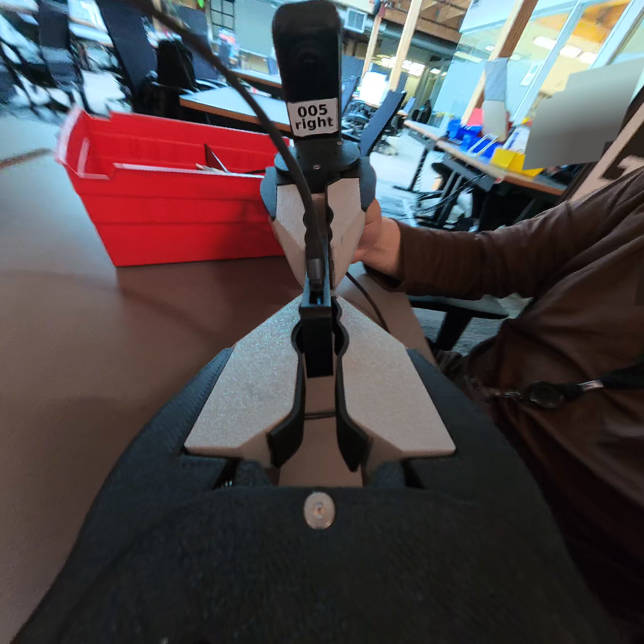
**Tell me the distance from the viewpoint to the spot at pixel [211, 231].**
approximately 29.7 cm

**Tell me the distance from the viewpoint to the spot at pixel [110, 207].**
approximately 24.0 cm

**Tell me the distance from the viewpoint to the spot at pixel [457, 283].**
approximately 39.7 cm

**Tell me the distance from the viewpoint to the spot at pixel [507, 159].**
approximately 186.4 cm

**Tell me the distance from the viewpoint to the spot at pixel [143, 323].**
approximately 24.1 cm

